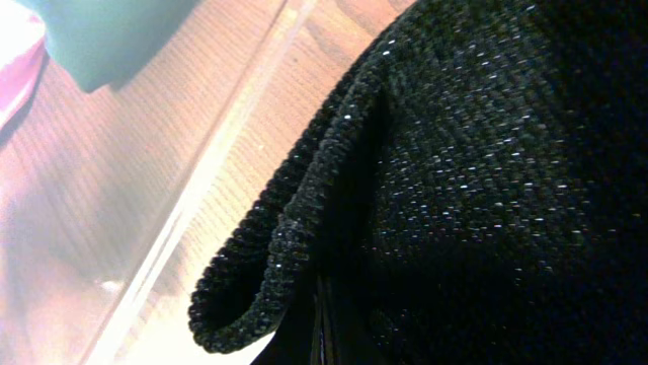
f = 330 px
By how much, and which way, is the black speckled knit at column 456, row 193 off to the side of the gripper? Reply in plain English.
Roughly 2.0 inches to the right.

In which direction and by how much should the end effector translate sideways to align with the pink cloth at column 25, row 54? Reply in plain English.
Best guess: 7.6 inches to the left.

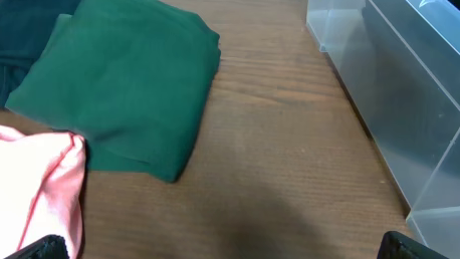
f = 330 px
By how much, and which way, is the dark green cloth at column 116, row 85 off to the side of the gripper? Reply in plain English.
Roughly 2.8 inches to the left.

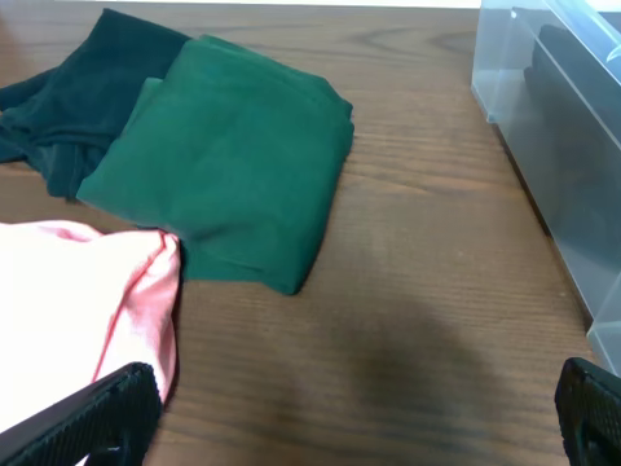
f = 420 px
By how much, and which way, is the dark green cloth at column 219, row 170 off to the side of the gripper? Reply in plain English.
Roughly 2.8 inches to the left.

